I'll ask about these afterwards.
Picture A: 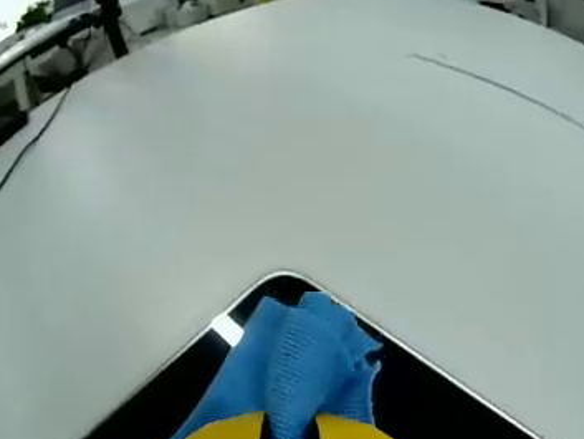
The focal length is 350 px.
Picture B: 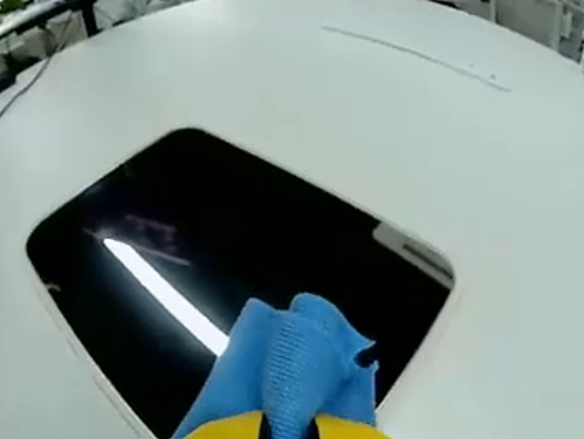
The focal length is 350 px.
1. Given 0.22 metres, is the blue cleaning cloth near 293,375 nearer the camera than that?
Yes.
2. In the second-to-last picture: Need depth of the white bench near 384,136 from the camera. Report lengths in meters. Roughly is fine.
Roughly 0.26 metres from the viewpoint.
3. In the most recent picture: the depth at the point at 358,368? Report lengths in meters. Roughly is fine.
Somewhere near 0.12 metres.
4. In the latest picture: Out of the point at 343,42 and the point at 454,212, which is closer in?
Should be the point at 454,212.
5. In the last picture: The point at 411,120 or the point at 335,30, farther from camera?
The point at 335,30 is more distant.
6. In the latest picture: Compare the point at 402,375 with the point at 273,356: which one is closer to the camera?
The point at 273,356 is nearer the lens.
